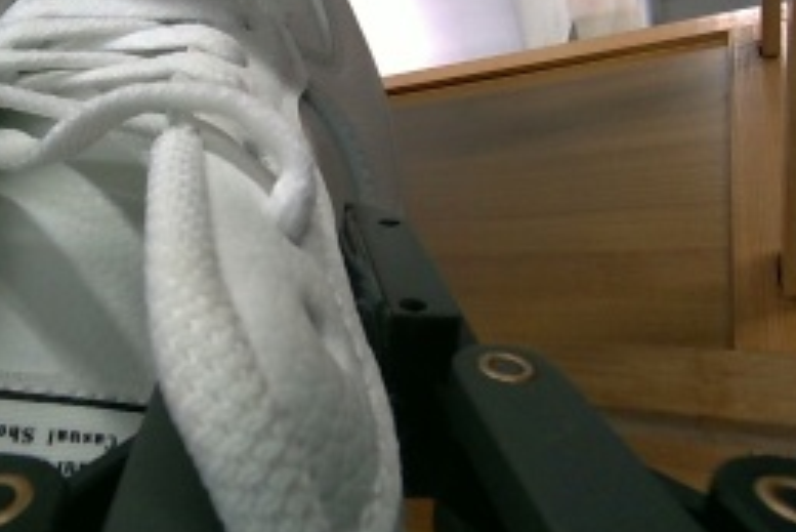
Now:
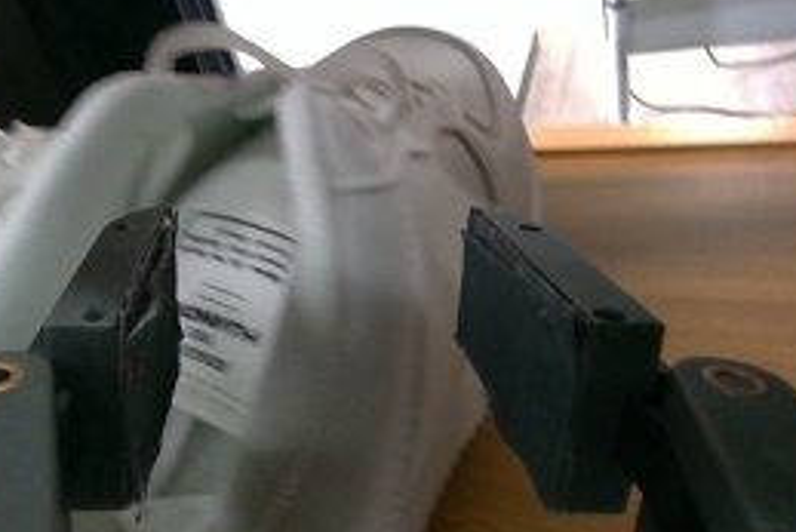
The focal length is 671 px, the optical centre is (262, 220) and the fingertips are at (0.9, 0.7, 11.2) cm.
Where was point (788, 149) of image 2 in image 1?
[701, 41]
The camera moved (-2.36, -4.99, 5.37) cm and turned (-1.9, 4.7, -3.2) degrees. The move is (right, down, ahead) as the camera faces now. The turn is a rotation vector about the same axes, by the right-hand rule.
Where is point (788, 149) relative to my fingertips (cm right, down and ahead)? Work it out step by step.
In image 1: (701, 41)
Lens distortion: small
Corrected for the turn = (701, 41) rotated by (1.9, -4.7, 3.2) degrees = (639, 49)
Disparity in x = 639 - 788 = -149 px
Pixels from centre = 639 - 262 = 377 px
Depth = (focal length * move right - pixels from centre * move ahead) / disparity = (671 * (-2.36) - 377 * 5.37) / (-149) = (-1583.56 - 2024.49) / (-149) = -3608.05 / (-149) = 24.2 cm
Right of the camera: about 19.2 cm
Down from the camera: about -2.6 cm
From the fingertips = (right, down, depth) - fingertips = (19.2, -2.6, 24.2) - (0.9, 0.7, 11.2) = (18.3, -3.3, 13.0) cm
Is that point where the fingertips would close? no
